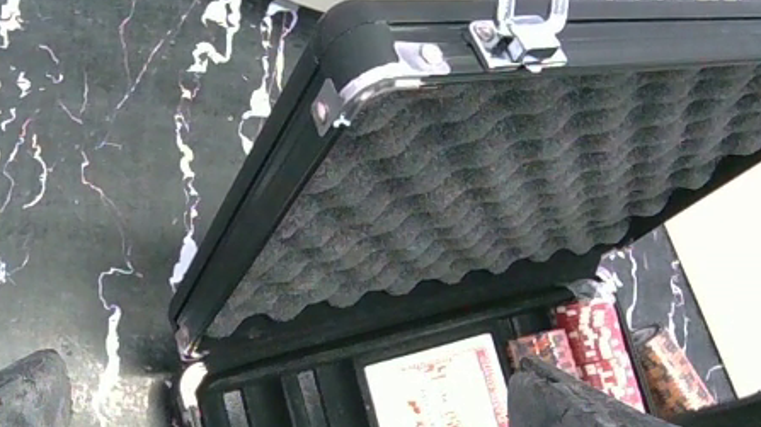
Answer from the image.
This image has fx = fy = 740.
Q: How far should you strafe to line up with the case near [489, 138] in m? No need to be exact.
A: Right 0.07 m
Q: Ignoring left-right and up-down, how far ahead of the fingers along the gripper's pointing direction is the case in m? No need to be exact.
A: 0.13 m
